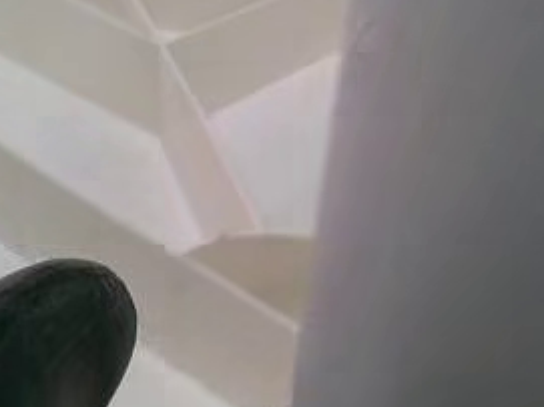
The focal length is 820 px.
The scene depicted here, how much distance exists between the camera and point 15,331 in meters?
0.074

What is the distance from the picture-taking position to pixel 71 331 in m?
0.082

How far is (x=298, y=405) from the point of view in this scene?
6.7cm

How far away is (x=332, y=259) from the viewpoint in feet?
0.194

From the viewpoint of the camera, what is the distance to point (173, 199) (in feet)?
0.651

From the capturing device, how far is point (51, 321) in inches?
3.12

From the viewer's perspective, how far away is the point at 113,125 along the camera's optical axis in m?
0.233

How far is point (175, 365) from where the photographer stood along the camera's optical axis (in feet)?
0.432

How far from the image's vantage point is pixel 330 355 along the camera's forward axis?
0.199 feet

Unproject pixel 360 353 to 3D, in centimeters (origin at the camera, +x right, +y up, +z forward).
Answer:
(0.6, -1.1, 5.8)
